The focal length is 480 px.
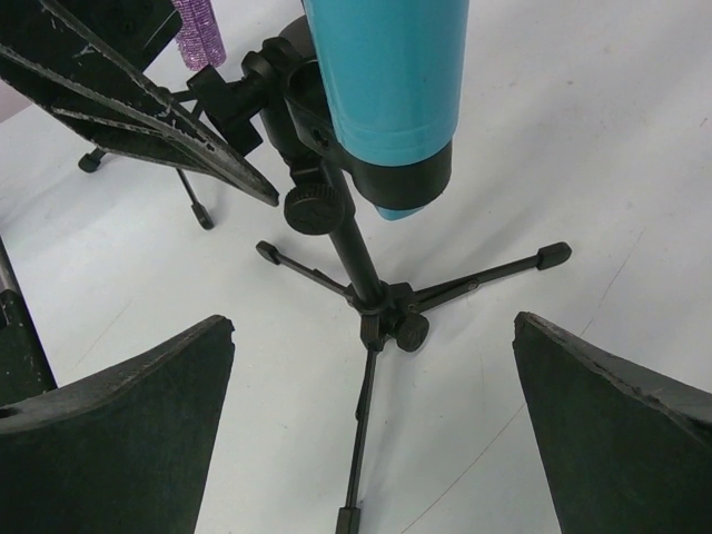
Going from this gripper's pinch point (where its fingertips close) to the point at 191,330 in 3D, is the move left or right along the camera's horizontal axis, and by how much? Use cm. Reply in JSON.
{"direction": "left", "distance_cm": 4.8}

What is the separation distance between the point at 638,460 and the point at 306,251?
294 mm

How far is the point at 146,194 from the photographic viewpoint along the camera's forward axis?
0.45m

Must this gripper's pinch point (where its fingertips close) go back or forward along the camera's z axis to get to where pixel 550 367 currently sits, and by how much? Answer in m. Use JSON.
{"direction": "back", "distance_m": 0.031}

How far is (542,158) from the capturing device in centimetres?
34.9

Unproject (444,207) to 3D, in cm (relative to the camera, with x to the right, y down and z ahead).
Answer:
(6.5, -4.3, 34.7)

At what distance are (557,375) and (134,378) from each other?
0.09 meters

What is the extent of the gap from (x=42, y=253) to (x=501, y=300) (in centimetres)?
39.8

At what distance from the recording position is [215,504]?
266 millimetres

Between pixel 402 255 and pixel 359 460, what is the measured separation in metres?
0.14

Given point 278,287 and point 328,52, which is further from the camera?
point 278,287

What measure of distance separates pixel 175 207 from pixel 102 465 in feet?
1.23

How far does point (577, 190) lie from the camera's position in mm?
325

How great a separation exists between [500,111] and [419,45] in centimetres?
32.7

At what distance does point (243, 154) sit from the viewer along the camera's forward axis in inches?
6.23

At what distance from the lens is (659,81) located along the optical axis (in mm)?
365

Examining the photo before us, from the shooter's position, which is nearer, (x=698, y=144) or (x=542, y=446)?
(x=542, y=446)

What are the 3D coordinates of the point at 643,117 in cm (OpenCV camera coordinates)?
(21.5, -11.2, 34.8)

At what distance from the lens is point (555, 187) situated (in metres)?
0.33

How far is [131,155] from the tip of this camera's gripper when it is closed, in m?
0.11

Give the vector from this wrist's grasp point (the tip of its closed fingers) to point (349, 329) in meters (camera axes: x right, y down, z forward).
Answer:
(-0.009, 0.022, 0.158)

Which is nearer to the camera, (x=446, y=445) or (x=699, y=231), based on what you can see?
(x=446, y=445)

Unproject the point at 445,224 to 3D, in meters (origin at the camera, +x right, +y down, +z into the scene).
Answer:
(0.064, -0.030, 0.337)

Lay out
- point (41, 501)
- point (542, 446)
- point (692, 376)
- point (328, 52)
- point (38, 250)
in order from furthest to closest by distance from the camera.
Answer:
point (38, 250) → point (692, 376) → point (542, 446) → point (328, 52) → point (41, 501)

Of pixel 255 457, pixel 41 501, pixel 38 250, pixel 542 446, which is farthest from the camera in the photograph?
pixel 38 250

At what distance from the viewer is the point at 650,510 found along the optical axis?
75mm

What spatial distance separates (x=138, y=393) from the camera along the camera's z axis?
0.09 metres
